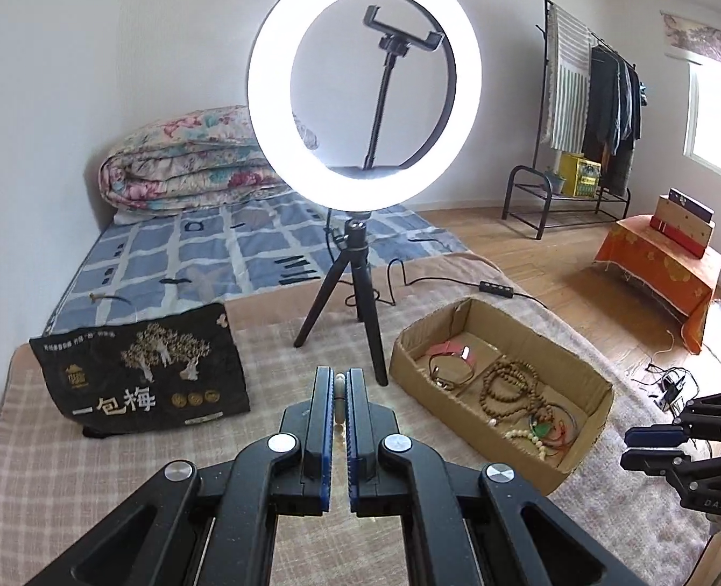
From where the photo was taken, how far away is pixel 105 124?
2.810 ft

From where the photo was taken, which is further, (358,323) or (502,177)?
(502,177)

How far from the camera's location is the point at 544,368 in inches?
15.73

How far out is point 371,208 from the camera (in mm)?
337

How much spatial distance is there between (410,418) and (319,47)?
5.267 feet

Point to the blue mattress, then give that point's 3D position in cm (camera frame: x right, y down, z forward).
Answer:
(228, 245), at (-31.9, -11.7, 75.5)

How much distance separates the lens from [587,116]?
5.248 feet

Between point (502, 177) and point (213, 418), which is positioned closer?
point (213, 418)

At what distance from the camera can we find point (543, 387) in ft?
1.299

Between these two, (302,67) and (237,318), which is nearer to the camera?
(237,318)

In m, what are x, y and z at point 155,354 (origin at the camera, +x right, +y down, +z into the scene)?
(-0.201, 0.061, 0.279)

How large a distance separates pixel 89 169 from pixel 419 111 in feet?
5.299

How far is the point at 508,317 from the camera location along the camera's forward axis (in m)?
0.436

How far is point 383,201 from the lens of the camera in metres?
0.339

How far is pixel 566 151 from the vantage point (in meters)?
1.679

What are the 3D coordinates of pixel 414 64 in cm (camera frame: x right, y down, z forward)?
(31.4, -122.5, 146.4)

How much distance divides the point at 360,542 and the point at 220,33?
5.448 ft

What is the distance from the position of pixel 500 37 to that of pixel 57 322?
2491 millimetres
